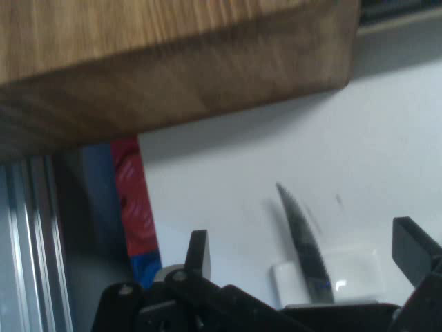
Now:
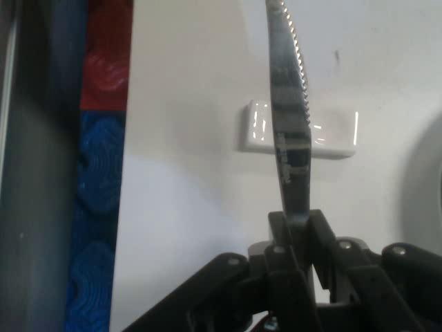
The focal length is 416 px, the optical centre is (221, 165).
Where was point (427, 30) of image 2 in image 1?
[415, 153]
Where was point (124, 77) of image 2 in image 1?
hidden
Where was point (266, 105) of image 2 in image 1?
[289, 267]
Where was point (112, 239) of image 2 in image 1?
out of view
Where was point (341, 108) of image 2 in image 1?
[358, 253]
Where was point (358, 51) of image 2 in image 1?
[356, 190]
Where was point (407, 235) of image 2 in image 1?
out of view
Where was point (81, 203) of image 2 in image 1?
out of view
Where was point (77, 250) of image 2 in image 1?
out of view
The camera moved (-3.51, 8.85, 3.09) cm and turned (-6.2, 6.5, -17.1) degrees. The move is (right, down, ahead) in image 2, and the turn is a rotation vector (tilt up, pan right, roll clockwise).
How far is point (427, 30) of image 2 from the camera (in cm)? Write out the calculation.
Match in image 1: (415, 153)
Lens distortion: small
Without the rotation = (415, 153) rotated by (6.2, -6.5, 17.1) degrees = (363, 158)
Disparity in y = 158 - 30 = 128 px
Pixels from centre = 158 - 165 = -7 px
Depth = (focal length * move down - pixels from centre * move ahead) / disparity = (416 * 8.85 - (-7) * 3.09) / 128 = (3681.6 - (-21.63)) / 128 = 3703.23 / 128 = 28.9 cm
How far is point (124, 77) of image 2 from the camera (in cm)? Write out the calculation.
Match in image 1: hidden, so can't triangulate
Depth by eye ≈ 52.7 cm
